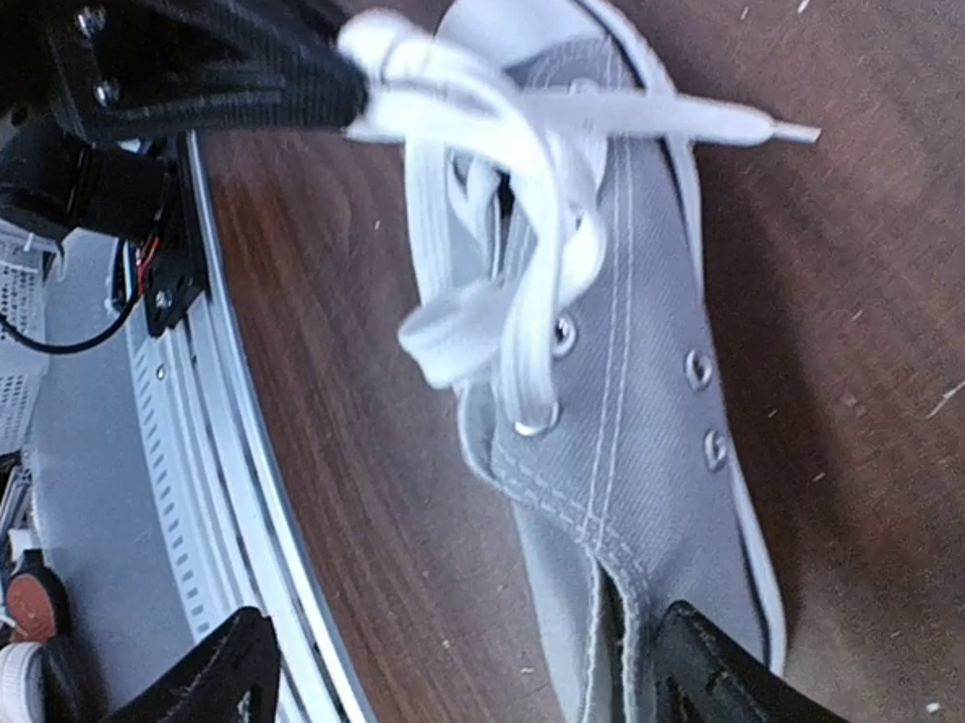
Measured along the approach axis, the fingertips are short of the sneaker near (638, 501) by 0.013 m.
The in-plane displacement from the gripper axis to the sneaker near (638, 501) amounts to 0.032 m to the right and 0.023 m up.
